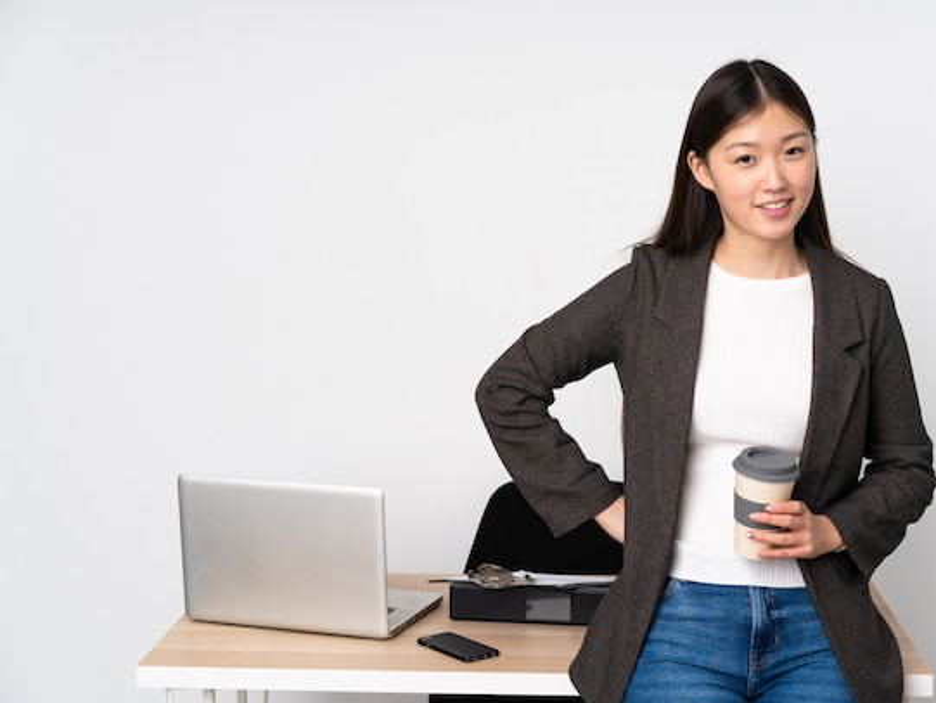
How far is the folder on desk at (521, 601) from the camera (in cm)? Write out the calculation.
Edge pixels: (448, 591), (604, 597)
Physical size across the view: about 29.5 cm
Size in the image = sqrt((604 - 448)^2 + (597 - 591)^2) = 156 px
Focal length: about 1390 px
Distance from the camera = focal length * physical size / size in the image = 1390 * 29.5 / 156 = 262.9 cm
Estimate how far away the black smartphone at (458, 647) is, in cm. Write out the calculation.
Edge pixels: (417, 639), (499, 654)
Physical size across the view: about 14.8 cm
Size in the image = sqrt((499 - 417)^2 + (654 - 639)^2) = 83 px
Distance from the camera = focal length * physical size / size in the image = 1390 * 14.8 / 83 = 247.9 cm
